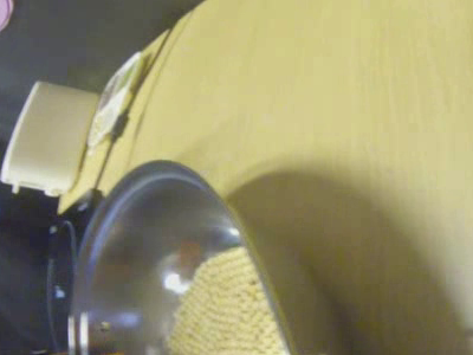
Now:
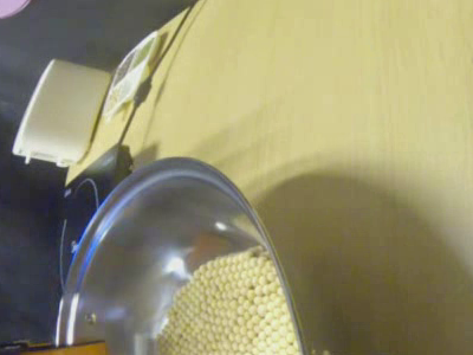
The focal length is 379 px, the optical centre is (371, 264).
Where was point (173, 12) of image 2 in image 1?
[155, 32]
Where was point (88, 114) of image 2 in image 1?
[74, 141]
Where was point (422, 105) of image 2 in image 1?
[424, 171]
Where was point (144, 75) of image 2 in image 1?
[126, 100]
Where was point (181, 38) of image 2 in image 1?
[162, 60]
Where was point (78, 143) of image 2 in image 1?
[67, 173]
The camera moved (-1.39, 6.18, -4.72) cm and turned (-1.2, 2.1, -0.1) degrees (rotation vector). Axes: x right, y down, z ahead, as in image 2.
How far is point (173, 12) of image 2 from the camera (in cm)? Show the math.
Same point in image 1: (155, 32)
Lens distortion: too large to triangulate
Estimated depth ≈ 45.3 cm
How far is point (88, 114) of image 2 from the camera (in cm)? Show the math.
Same point in image 1: (74, 141)
Lens distortion: too large to triangulate
Estimated depth ≈ 55.1 cm
